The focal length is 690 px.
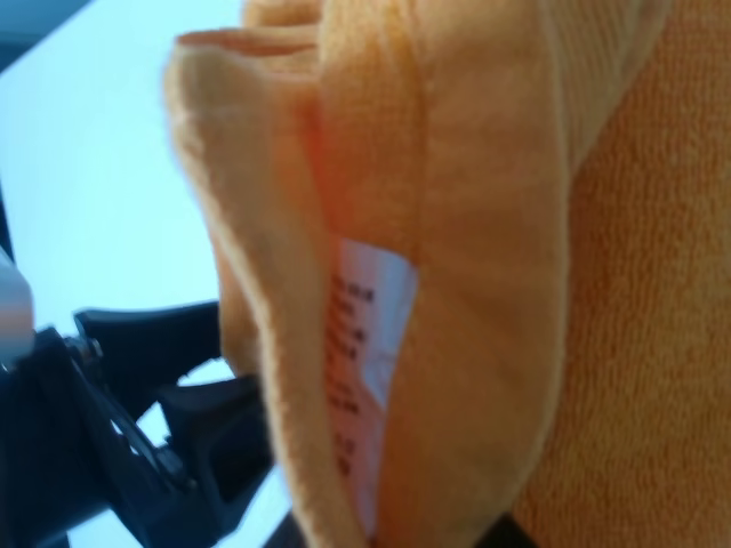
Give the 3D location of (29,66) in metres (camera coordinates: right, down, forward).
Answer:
(-0.206, -0.127, 0.427)

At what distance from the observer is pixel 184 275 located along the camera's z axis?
341 millimetres

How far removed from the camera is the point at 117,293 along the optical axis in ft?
1.309

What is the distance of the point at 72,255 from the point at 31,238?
66 mm

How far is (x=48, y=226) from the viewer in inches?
17.77

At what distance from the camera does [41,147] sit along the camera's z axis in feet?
1.430

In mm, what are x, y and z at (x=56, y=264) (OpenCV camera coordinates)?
(-202, -8, 454)

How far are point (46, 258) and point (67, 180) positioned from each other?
7.5 cm

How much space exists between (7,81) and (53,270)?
125 mm

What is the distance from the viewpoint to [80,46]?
377 mm

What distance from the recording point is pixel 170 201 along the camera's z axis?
0.334m

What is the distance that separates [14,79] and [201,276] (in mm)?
223

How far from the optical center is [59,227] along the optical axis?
1.441 feet

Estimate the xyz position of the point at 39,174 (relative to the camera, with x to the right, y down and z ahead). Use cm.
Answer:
(-20.8, -6.5, 44.5)

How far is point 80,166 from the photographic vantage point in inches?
15.72

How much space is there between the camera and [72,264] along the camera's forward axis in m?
0.436
